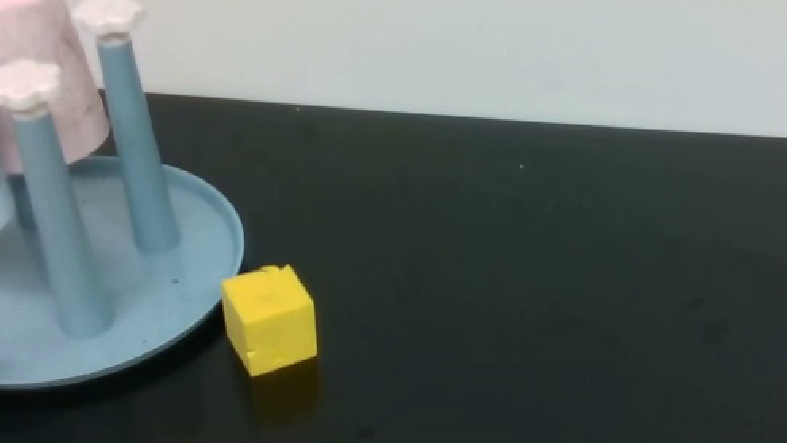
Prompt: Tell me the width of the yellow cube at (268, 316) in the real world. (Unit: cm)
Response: 4.5

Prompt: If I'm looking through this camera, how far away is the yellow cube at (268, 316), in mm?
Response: 434

